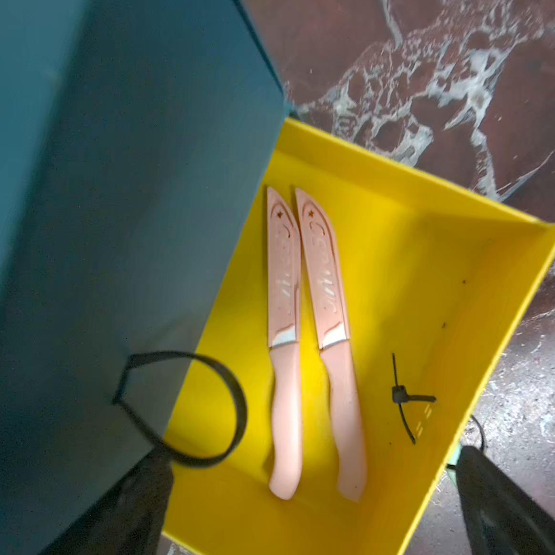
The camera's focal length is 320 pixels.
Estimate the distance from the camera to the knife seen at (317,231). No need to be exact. 18 cm
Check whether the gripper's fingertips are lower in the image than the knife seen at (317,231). yes
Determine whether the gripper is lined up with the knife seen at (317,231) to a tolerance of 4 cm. yes
